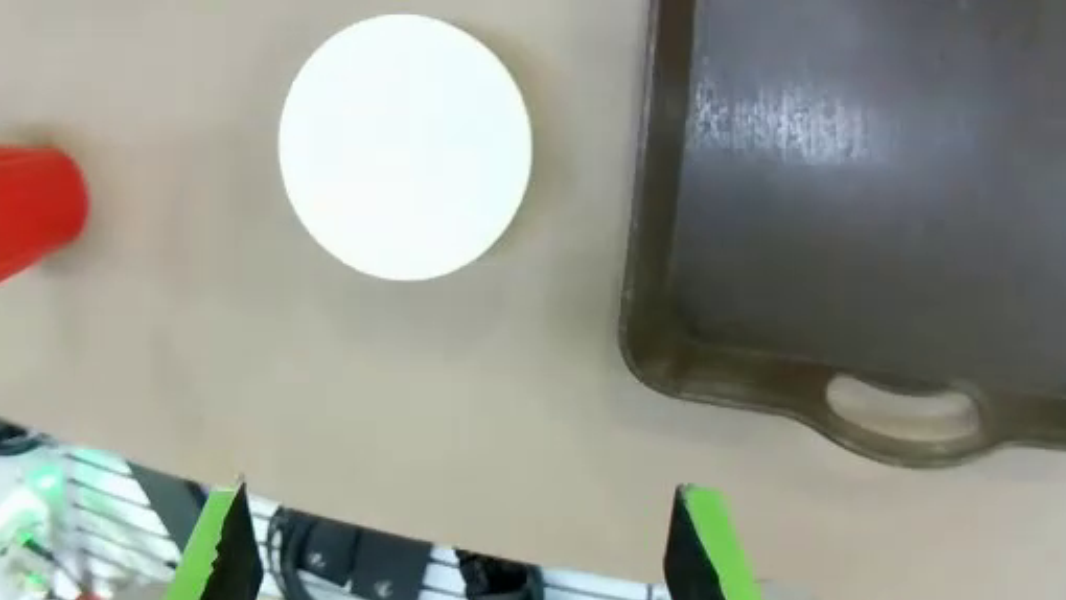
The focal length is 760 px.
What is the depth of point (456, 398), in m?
0.392
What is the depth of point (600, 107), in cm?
33.1
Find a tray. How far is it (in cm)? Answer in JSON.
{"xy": [862, 199], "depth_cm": 30.3}
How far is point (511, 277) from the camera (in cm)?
36.6
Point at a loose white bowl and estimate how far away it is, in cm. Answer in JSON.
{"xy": [404, 147], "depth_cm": 31.4}
